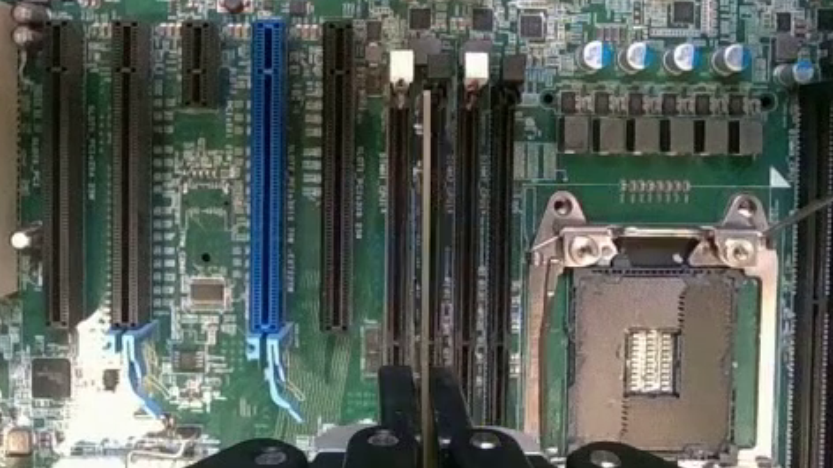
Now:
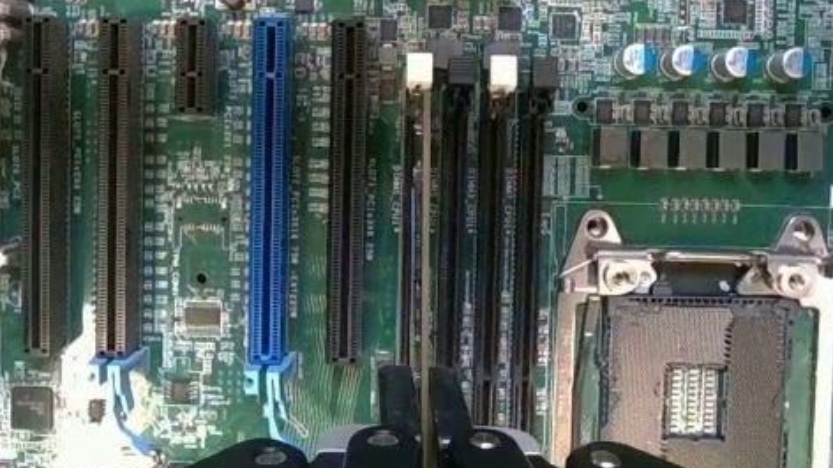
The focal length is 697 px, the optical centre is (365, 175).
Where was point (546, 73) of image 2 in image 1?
[515, 68]
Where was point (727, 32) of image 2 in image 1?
[677, 31]
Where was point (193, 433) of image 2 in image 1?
[199, 399]
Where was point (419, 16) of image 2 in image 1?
[401, 18]
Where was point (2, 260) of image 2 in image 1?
[25, 241]
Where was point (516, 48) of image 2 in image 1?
[488, 46]
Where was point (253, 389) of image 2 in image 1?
[254, 354]
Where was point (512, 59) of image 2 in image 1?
[484, 55]
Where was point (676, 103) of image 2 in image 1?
[632, 94]
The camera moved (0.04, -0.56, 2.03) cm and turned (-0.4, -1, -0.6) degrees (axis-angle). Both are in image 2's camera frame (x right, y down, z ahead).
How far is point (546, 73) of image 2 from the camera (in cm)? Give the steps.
In image 1: (515, 68)
Lens distortion: small
With the camera's turn undone = (515, 68) rotated by (0.4, 1, 0.6) degrees = (529, 64)
Shift in x = 529 - 546 = -17 px
Pixels from centre = 529 - 365 = 164 px
Depth = (focal length * move right - pixels from centre * move ahead) / shift = (697 * 0.04 - 164 * 2.03) / (-17) = (27.88 - 332.92) / (-17) = -305.04 / (-17) = 17.9 cm
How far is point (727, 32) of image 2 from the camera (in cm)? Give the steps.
In image 1: (677, 31)
Lens distortion: small
With the camera's turn undone = (677, 31) rotated by (0.4, 1, 0.6) degrees = (694, 28)
Shift in x = 694 - 727 = -33 px
Pixels from centre = 694 - 365 = 329 px
Depth = (focal length * move right - pixels from centre * move ahead) / shift = (697 * 0.04 - 329 * 2.03) / (-33) = (27.88 - 667.87) / (-33) = -639.99 / (-33) = 19.4 cm
